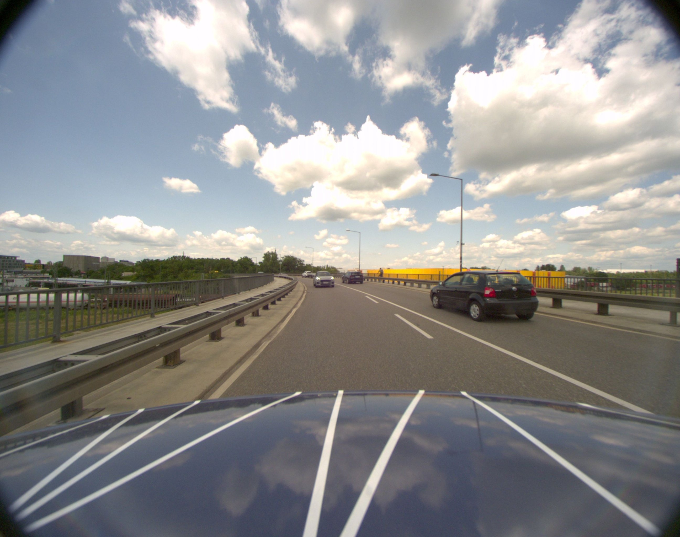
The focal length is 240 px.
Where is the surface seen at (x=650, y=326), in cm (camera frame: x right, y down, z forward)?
(775, 139, 599)

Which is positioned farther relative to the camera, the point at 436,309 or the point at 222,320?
the point at 436,309

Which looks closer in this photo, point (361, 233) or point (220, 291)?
point (220, 291)

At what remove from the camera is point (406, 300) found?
12562mm

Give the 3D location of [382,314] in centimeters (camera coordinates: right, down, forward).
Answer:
(155, 161, 890)

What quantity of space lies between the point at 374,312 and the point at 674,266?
12.0 m

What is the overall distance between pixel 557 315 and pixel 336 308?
744 centimetres

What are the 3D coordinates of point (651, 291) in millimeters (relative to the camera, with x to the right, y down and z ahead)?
(10016, 659, 7712)

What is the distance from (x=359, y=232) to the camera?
43505 millimetres

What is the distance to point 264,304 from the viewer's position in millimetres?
7469

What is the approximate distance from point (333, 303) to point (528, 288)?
807cm

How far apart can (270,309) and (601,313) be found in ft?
35.0

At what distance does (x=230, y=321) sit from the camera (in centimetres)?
502

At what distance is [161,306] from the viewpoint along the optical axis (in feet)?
23.8

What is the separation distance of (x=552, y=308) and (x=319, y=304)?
8921 mm

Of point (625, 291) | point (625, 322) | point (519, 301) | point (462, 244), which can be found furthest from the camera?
point (462, 244)

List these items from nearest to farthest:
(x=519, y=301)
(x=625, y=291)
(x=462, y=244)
1. (x=519, y=301)
2. (x=625, y=291)
3. (x=462, y=244)

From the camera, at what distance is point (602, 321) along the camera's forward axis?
6.64m

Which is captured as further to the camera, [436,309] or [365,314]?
[436,309]

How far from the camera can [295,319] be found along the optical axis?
8.47 meters

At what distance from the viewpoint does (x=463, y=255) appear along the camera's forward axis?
719 inches

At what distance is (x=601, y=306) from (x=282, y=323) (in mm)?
9119

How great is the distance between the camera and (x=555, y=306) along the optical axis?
5139 millimetres
